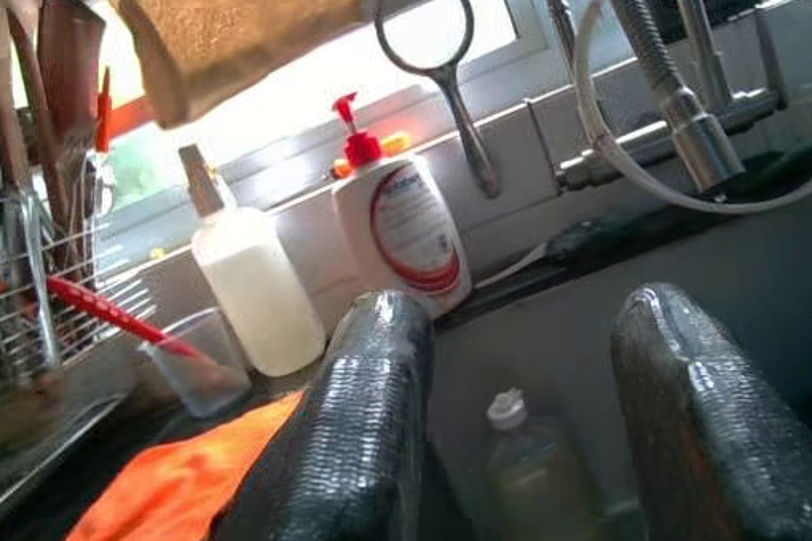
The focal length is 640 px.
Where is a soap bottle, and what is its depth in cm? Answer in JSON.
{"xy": [240, 256], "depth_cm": 51.4}
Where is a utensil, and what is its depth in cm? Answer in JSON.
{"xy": [431, 53], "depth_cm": 53.5}
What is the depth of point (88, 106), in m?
0.499
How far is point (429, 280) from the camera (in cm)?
51.4
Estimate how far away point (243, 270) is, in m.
0.518
